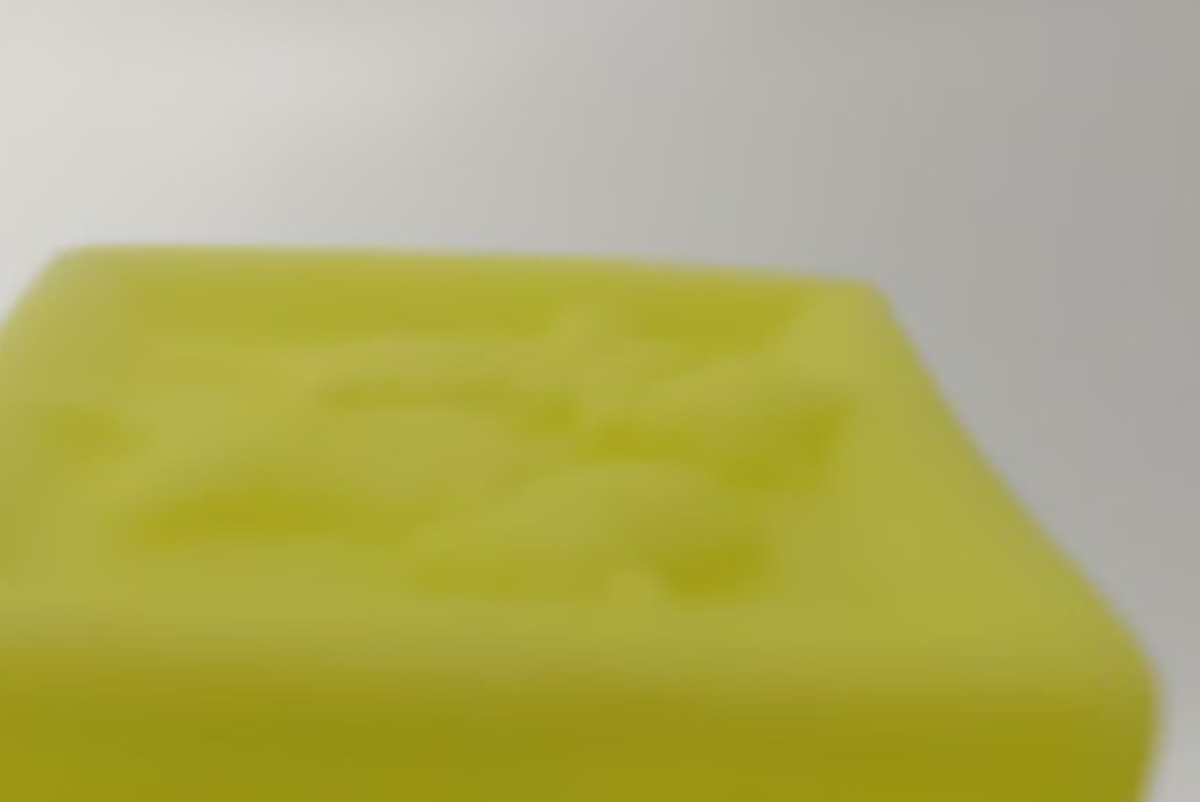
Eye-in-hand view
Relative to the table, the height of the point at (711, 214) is 0 cm.
